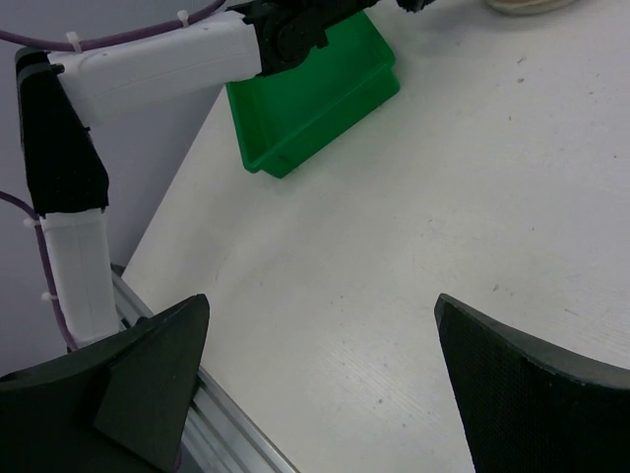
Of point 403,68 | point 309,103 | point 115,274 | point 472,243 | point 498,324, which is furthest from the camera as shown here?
point 115,274

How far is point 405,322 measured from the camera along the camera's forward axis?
404mm

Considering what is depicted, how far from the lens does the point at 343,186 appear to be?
20.15 inches

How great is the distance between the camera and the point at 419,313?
1.306 ft

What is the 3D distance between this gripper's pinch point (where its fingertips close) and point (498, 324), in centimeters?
6.6

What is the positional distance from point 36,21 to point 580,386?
80.1 centimetres

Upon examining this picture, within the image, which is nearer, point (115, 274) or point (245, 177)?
point (245, 177)

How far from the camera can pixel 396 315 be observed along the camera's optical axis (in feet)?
1.35

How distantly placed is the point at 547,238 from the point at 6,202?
79.2 centimetres

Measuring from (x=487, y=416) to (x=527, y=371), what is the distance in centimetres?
2.7

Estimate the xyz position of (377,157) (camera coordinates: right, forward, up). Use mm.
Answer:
(70, 496, 109)

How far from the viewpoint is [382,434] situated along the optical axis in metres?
0.38

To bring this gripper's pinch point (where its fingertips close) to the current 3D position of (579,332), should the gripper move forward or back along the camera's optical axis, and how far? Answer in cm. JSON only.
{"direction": "forward", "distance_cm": 16.7}

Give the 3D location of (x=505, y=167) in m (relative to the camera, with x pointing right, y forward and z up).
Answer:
(0.188, 0.397, 0.078)

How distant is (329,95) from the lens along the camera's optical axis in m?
0.59

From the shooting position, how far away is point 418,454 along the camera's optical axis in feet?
1.17

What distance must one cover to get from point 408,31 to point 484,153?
0.793ft

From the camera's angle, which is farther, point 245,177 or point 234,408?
point 245,177

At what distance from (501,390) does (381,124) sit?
0.46 meters

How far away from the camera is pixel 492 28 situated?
0.46m

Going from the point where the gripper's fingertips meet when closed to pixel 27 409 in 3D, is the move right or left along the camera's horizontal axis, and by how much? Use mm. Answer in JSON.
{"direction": "left", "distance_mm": 44}

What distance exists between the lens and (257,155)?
566mm

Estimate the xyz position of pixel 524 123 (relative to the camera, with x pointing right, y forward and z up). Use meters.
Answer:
(0.210, 0.400, 0.124)

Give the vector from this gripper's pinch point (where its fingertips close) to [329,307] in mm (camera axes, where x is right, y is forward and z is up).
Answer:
(9, 314, -60)

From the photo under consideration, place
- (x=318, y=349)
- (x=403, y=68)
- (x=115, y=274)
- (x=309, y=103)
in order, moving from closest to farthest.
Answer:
(x=318, y=349), (x=403, y=68), (x=309, y=103), (x=115, y=274)

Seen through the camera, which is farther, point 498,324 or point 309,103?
point 309,103

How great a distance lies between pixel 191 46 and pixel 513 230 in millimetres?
346
